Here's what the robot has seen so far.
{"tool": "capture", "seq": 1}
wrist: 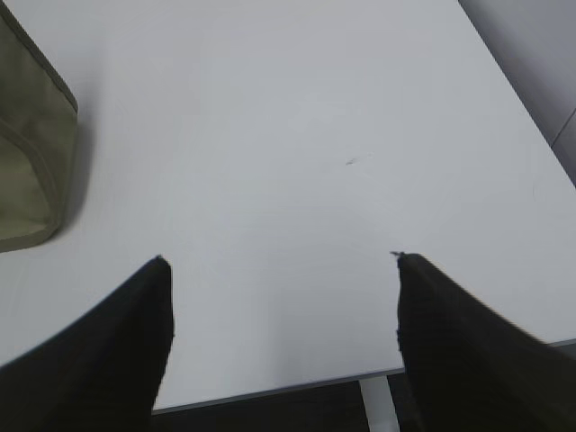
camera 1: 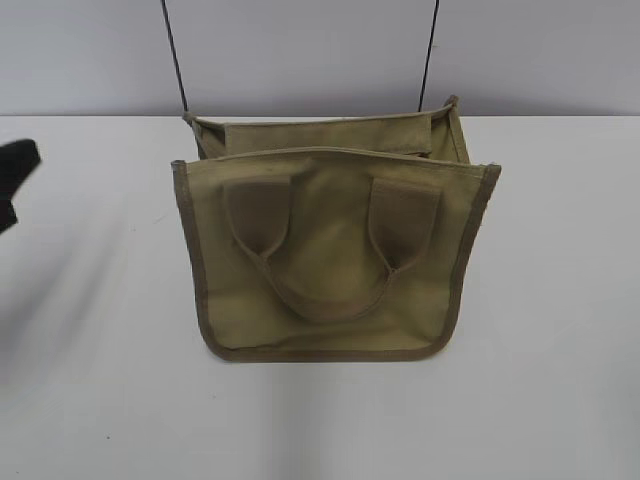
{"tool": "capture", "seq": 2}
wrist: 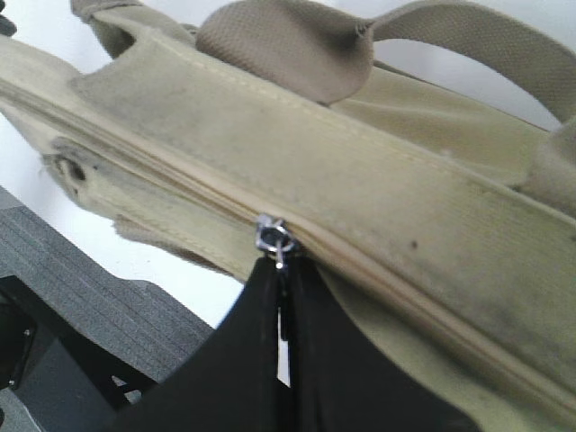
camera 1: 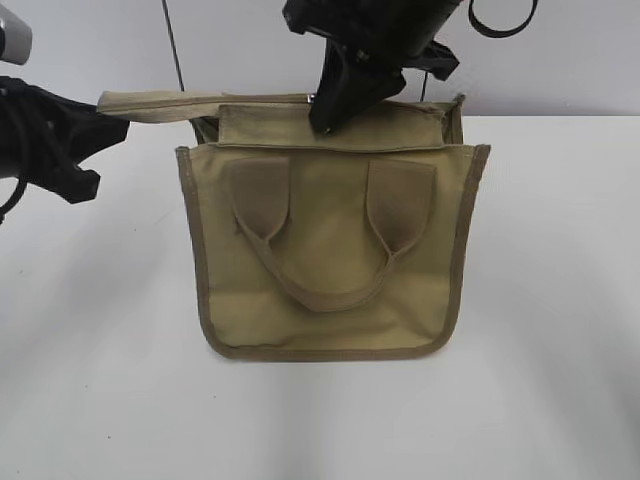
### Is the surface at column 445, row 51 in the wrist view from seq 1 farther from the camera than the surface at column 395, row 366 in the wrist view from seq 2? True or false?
true

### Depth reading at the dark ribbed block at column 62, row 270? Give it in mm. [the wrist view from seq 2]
approx. 1658 millimetres

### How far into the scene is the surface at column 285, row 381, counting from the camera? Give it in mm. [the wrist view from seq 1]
approx. 311 millimetres

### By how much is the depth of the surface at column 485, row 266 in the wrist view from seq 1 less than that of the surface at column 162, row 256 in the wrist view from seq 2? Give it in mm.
86 millimetres

